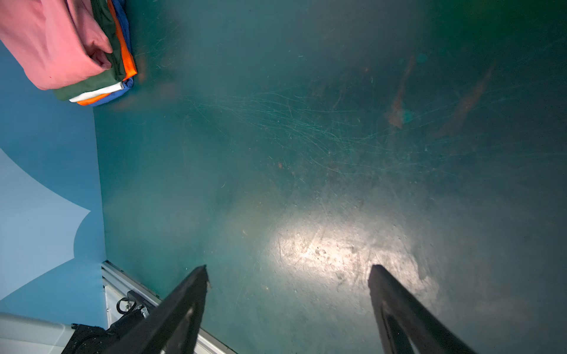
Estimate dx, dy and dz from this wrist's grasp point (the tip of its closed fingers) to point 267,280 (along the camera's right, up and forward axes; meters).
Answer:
(-0.022, -0.095, 0.176)

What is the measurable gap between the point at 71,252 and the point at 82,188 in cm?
17.3

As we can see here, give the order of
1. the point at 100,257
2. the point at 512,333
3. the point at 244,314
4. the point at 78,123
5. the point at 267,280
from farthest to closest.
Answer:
the point at 100,257 > the point at 78,123 > the point at 244,314 > the point at 267,280 > the point at 512,333

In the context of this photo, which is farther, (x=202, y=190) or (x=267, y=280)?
(x=202, y=190)

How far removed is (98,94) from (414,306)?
0.649 metres

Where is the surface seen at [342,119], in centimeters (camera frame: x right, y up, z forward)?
(5.9, 4.6, 20.3)

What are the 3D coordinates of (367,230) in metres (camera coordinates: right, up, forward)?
(0.083, -0.059, 0.197)

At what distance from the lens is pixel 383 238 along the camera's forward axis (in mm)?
190

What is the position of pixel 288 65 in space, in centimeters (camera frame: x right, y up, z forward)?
(0.4, 11.1, 23.2)

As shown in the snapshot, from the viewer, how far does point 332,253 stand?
0.718 ft

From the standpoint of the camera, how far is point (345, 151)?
20.4cm

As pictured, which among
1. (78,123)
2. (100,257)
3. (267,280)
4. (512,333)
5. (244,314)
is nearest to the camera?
(512,333)

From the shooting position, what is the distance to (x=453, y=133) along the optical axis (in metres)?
0.158

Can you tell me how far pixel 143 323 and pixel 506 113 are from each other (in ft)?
0.768

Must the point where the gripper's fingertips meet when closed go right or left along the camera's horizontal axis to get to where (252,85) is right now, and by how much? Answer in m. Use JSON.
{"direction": "left", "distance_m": 0.042}

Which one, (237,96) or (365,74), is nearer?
(365,74)

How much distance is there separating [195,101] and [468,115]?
0.343 metres

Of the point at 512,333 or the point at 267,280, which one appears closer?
the point at 512,333

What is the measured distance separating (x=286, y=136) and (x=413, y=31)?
0.148 metres

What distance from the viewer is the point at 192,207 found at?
0.352 metres

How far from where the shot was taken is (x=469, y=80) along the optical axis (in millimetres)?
151

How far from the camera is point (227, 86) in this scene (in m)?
0.286

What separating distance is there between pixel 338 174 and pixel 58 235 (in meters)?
0.795

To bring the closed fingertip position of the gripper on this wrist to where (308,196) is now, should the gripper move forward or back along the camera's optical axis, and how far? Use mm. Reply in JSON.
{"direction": "forward", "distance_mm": 135}

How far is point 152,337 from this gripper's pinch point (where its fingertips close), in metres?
0.052

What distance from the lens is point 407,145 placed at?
17.5 centimetres

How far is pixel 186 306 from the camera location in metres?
0.077
